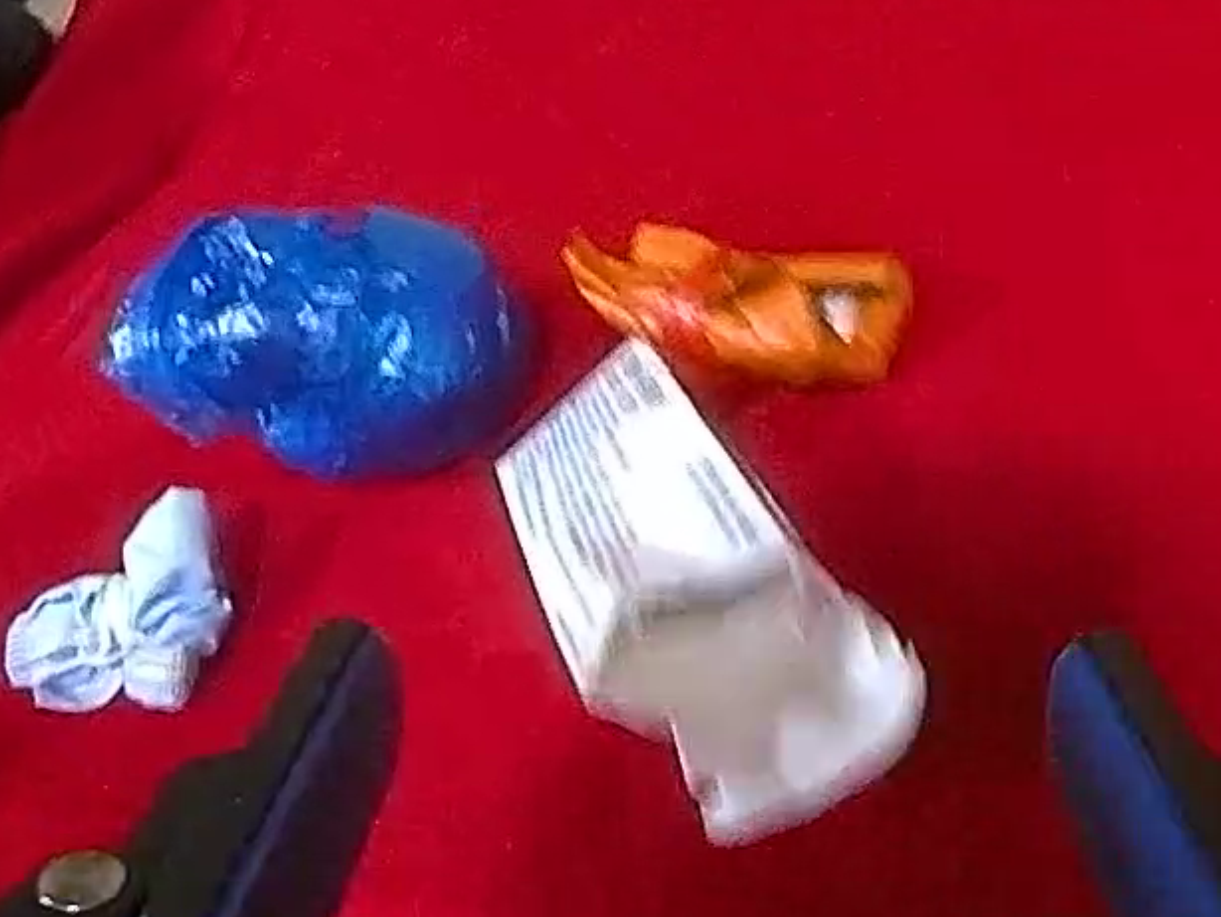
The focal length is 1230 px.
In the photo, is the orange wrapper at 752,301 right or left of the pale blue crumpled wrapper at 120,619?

right

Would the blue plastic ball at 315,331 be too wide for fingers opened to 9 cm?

No

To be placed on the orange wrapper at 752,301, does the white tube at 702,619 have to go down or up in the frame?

up

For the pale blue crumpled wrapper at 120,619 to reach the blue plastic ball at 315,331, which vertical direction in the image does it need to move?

up

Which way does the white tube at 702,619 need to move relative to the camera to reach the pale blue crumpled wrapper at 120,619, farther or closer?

farther

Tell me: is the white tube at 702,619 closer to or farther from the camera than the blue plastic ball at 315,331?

closer

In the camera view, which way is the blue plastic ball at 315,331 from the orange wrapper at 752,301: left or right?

left

